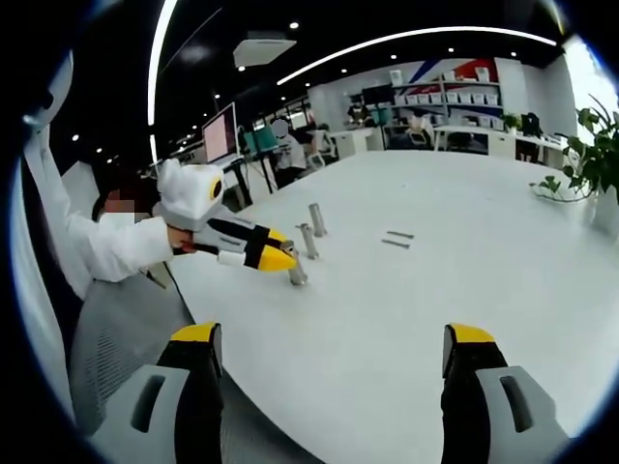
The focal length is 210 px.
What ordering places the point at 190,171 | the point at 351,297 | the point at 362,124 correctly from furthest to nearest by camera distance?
1. the point at 362,124
2. the point at 351,297
3. the point at 190,171

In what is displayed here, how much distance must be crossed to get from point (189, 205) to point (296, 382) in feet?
0.709

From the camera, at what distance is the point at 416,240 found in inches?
12.77

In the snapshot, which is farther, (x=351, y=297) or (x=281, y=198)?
(x=281, y=198)

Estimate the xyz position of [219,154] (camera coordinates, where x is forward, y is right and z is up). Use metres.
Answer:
(0.828, -0.486, 0.390)

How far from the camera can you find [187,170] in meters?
0.181

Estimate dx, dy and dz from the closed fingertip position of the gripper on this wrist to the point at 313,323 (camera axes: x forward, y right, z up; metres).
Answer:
(0.109, -0.014, -0.044)

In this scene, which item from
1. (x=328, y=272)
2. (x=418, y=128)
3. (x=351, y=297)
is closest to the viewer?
(x=351, y=297)

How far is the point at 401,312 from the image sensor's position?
0.706 feet

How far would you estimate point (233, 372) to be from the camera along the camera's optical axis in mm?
185

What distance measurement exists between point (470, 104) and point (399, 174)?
489.1cm

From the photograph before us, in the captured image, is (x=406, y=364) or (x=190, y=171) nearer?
(x=406, y=364)

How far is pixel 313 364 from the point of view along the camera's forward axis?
0.605 feet

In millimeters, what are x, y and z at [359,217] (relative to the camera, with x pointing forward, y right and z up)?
(444, 82, 43)

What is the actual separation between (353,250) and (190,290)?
333mm

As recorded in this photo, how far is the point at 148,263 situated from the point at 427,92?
578.5 cm

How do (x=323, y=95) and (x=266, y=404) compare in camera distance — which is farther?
(x=323, y=95)

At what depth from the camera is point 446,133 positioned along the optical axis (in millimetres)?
3115

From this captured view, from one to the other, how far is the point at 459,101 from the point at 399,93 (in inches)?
64.98

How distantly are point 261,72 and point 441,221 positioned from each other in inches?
213.37

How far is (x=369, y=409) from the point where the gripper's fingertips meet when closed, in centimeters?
9.8

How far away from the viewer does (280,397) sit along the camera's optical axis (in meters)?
0.154

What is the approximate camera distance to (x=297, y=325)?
0.773 ft

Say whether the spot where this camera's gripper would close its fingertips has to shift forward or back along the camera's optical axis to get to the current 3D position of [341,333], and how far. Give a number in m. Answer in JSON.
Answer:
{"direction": "forward", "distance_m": 0.088}

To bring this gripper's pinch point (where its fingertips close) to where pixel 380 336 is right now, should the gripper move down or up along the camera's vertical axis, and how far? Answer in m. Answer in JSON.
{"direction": "down", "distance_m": 0.046}

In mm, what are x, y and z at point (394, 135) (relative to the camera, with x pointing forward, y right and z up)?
(3963, 1598, 2233)

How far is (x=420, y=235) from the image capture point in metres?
0.333
